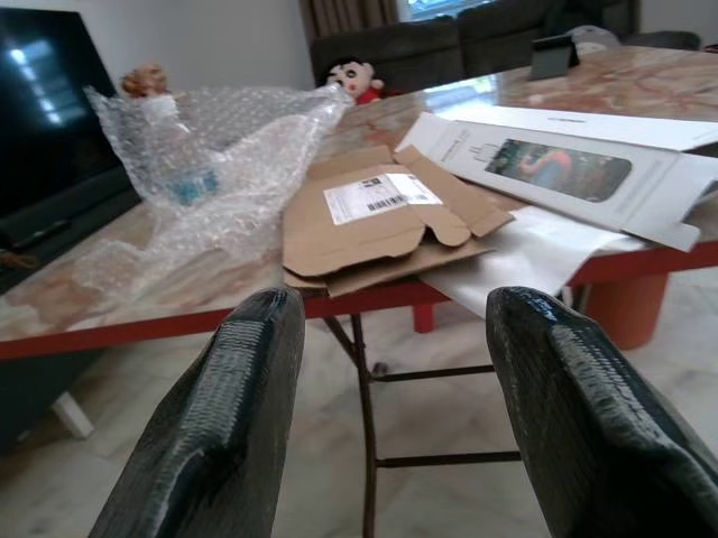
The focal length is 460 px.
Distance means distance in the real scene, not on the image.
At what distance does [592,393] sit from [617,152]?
0.986 feet

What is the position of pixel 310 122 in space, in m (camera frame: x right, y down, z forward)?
(-0.052, -0.149, 0.465)

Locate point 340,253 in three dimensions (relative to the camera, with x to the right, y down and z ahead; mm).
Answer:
(-14, -10, 312)

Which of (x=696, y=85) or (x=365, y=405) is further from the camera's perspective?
(x=365, y=405)

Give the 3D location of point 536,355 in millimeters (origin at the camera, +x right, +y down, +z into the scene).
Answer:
(29, 14, 74)

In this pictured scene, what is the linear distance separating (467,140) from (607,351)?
41.2 centimetres

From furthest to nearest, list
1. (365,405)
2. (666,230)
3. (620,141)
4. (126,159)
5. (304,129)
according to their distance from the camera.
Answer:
(365,405) > (304,129) > (126,159) > (620,141) > (666,230)

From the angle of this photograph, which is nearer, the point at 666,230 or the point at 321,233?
the point at 666,230

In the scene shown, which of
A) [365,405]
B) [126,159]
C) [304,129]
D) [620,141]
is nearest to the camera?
[620,141]

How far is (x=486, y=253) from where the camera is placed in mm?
289

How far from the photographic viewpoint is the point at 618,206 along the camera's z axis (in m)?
0.284

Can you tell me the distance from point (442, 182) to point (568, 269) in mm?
177

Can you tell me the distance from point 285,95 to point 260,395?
438mm

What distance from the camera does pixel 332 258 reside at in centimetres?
30.9

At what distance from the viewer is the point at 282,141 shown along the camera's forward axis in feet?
1.538

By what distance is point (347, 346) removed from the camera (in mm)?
842

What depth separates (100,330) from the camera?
0.339 m

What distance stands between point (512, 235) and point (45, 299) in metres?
0.411

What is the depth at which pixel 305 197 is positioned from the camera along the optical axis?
44.7 cm

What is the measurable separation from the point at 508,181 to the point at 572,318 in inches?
12.65

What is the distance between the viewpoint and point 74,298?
0.401 m

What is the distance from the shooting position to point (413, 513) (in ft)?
2.899

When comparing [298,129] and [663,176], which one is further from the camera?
[298,129]
